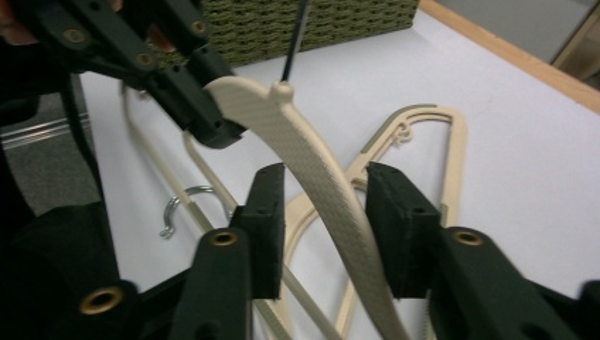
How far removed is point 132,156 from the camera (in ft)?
0.887

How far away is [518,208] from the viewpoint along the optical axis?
0.256 metres

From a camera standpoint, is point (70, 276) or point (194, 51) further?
point (70, 276)

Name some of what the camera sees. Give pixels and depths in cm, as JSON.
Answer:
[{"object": "metal hook", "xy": [169, 213], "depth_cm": 23.5}]

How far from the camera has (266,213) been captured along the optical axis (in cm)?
7.8

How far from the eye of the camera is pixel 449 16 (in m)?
0.520

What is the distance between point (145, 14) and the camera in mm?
144

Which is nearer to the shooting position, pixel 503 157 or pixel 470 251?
pixel 470 251

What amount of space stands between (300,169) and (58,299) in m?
0.298

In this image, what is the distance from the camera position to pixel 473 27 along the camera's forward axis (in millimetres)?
503

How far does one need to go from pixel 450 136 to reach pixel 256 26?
0.236 metres

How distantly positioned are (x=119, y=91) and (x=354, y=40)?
0.981 feet

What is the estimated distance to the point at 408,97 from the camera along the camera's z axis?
0.346 metres

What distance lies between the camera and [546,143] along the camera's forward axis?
1.014ft

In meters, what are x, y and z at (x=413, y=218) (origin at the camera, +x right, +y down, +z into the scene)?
(0.028, 0.012, 0.074)

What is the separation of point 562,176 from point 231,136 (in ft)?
1.017

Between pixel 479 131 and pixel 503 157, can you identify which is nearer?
pixel 503 157

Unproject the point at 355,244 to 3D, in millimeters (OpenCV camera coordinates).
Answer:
(16, 21, 88)
